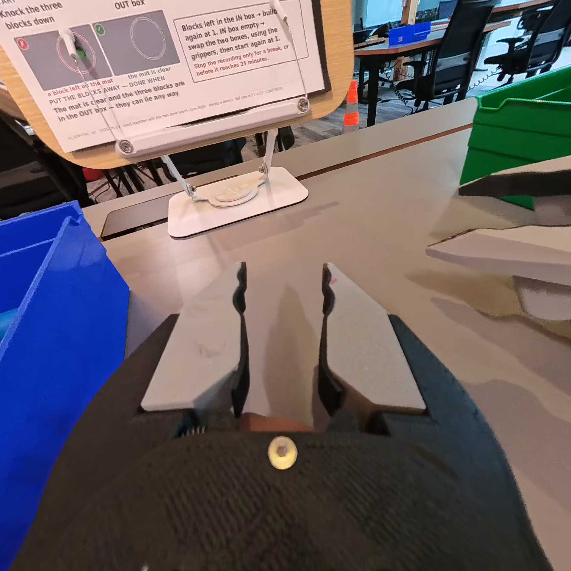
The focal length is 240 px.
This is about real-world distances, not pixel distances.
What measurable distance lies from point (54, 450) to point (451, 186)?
0.468 meters

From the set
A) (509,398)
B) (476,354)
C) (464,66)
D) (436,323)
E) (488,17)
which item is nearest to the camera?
(509,398)

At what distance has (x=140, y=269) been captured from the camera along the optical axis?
1.012 ft

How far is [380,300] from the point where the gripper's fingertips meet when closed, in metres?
0.114

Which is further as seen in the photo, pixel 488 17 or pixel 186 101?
pixel 488 17

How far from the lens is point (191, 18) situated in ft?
0.736

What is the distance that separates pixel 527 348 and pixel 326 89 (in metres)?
0.314

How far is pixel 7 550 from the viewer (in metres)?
0.087

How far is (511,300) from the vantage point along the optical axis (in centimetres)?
20.0

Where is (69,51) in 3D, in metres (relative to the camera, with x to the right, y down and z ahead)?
(-0.185, -0.201, 0.205)

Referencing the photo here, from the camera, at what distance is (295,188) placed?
39.8cm

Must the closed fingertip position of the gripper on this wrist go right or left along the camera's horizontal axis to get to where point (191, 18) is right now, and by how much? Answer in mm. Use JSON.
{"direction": "left", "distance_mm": 87}

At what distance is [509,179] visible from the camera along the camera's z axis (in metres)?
0.150

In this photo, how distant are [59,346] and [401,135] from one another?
0.642m

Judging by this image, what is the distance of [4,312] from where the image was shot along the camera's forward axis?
238mm

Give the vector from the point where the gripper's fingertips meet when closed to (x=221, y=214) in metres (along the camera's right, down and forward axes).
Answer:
(-0.100, -0.096, 0.221)

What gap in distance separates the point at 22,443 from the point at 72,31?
31.7 centimetres

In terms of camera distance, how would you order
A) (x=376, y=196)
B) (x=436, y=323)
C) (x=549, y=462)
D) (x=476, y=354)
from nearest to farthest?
(x=549, y=462) → (x=476, y=354) → (x=436, y=323) → (x=376, y=196)

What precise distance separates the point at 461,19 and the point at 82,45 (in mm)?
3001

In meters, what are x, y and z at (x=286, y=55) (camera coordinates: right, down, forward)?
(0.001, -0.244, 0.254)

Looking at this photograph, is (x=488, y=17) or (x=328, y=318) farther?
(x=488, y=17)

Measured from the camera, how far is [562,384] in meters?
0.153

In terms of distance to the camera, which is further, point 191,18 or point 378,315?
point 191,18

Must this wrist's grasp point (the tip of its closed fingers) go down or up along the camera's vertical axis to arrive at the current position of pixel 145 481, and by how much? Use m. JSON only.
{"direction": "down", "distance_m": 0.052}

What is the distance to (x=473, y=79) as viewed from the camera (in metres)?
3.451

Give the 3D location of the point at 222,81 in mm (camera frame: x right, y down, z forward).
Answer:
(-65, -211, 248)

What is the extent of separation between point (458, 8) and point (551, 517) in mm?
3059
